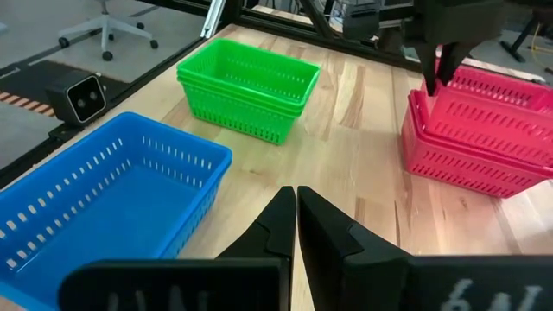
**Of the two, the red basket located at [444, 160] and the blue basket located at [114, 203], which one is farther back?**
The red basket, it's more distant.

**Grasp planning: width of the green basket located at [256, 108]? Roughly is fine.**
About 15 centimeters.

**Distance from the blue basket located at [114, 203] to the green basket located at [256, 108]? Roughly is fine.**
Roughly 17 centimeters in a straight line.

